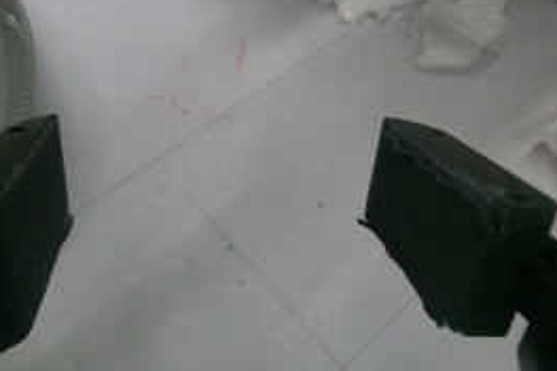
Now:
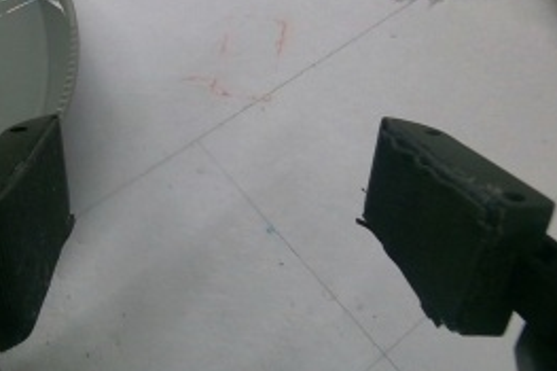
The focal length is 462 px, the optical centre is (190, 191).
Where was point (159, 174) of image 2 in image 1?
[120, 195]
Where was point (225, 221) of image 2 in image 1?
[186, 240]
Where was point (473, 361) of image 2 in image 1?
out of view
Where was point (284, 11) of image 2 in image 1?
[243, 30]
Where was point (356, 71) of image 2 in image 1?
[313, 88]
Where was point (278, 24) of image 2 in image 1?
[237, 42]
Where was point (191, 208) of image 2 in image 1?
[152, 228]
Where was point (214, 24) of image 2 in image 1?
[175, 43]
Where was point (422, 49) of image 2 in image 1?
[376, 66]
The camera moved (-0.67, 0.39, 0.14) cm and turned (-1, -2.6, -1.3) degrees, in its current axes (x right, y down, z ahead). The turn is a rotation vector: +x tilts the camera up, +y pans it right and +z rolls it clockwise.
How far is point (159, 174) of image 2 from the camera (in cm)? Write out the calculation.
In image 1: (120, 195)
Lens distortion: small
With the camera's turn undone = (120, 195) rotated by (1, 2.6, 1.3) degrees = (141, 186)
Shift in x = 141 - 159 = -18 px
Pixels from centre = 141 - 190 = -49 px
Depth = (focal length * move right - pixels from centre * move ahead) / shift = (462 * (-0.67) - (-49) * 0.14) / (-18) = (-309.54 - (-6.86)) / (-18) = -302.68 / (-18) = 16.8 cm
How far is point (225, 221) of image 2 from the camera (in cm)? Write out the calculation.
In image 1: (186, 240)
Lens distortion: small
With the camera's turn undone = (186, 240) rotated by (1, 2.6, 1.3) degrees = (206, 232)
Shift in x = 206 - 225 = -19 px
Pixels from centre = 206 - 190 = 16 px
Depth = (focal length * move right - pixels from centre * move ahead) / shift = (462 * (-0.67) - 16 * 0.14) / (-19) = (-309.54 - 2.24) / (-19) = -311.78 / (-19) = 16.4 cm
